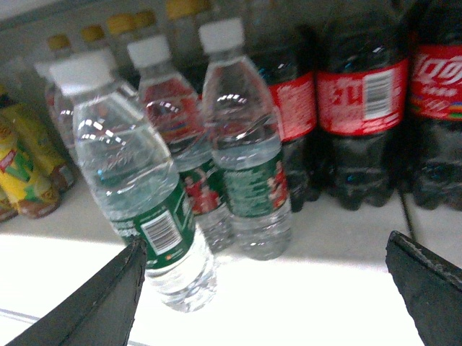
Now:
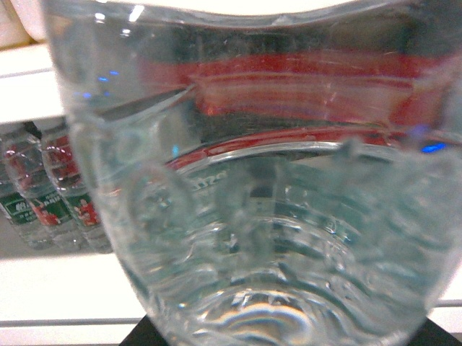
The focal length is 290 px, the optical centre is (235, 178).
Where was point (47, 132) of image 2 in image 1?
[146, 74]
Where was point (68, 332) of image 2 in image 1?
out of view
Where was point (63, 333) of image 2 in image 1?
out of view
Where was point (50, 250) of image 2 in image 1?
hidden
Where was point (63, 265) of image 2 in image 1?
hidden
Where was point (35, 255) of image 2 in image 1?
hidden
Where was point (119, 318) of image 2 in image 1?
out of view
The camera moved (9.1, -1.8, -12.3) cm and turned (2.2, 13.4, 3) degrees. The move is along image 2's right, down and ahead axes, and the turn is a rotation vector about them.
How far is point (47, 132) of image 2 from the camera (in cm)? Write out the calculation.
Match in image 1: (146, 74)
Lens distortion: small
Corrected for the turn = (146, 74) rotated by (-2.2, -13.4, -3) degrees = (60, 83)
Shift in y = 83 - 132 = -49 px
Pixels from centre = 83 - 178 = -95 px
Depth = (focal length × move down - pixels from centre × move ahead) / shift = (290 × (-1.8) - (-95) × (-12.3)) / (-49) = (-522 - 1168.5) / (-49) = -1690.5 / (-49) = 34.5 cm
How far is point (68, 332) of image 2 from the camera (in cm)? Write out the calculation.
Match in image 1: out of view, so can't triangulate
Depth ≈ 35.4 cm
